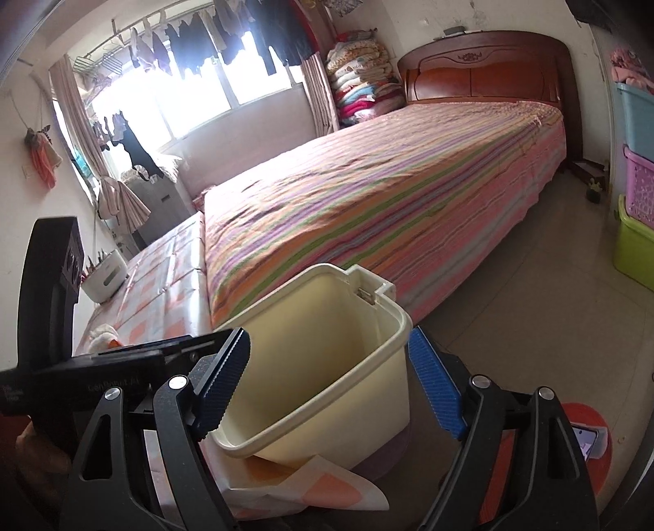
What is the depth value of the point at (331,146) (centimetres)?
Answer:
approximately 109.4 centimetres
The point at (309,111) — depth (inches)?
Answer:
approximately 101.0 inches
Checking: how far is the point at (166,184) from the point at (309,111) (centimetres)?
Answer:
approximately 182.2 centimetres
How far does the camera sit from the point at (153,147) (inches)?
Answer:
approximately 77.3 inches
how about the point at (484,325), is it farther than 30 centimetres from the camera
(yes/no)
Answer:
yes
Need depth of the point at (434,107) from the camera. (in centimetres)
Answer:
approximately 145.0 centimetres
